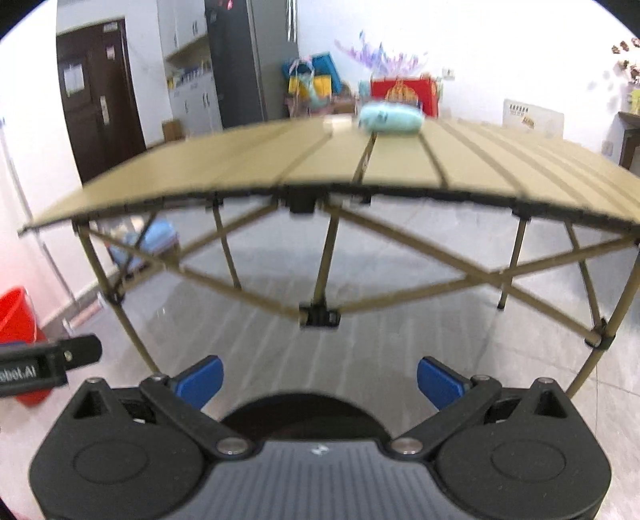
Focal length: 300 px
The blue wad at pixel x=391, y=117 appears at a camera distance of 33.2cm.
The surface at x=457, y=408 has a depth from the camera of 7.0cm.
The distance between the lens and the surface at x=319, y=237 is 118.8cm.
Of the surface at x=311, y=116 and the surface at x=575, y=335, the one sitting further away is the surface at x=311, y=116.
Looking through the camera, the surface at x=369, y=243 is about 111.8cm away.
